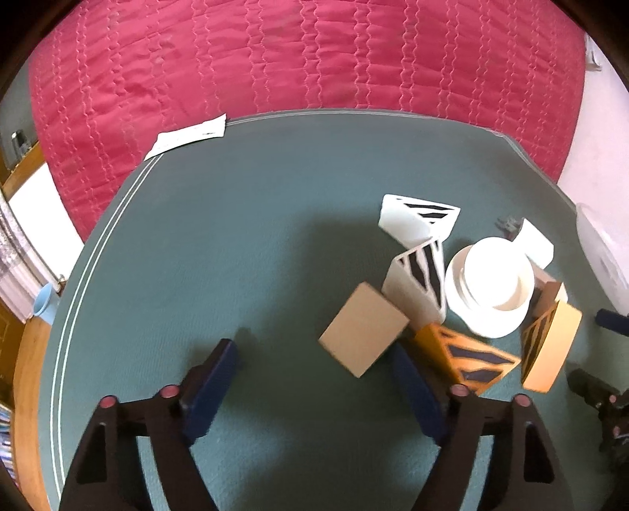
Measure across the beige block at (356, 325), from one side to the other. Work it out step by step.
Actual size ≈ 3.0 cm
Edge pixels: (339, 311), (385, 350)
Size in pixels = √((385 − 339)² + (350 − 311)²) = 60 px
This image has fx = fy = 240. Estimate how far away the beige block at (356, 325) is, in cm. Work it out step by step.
Depth = focal length × actual size ÷ size in pixels = 240 × 3.0 ÷ 60 = 12.0 cm
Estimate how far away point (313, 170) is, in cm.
23.7
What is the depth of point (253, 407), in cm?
10.9
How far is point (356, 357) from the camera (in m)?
0.12
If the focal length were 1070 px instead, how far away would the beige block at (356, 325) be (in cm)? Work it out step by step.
Depth = focal length × actual size ÷ size in pixels = 1070 × 3.0 ÷ 60 = 53.5 cm
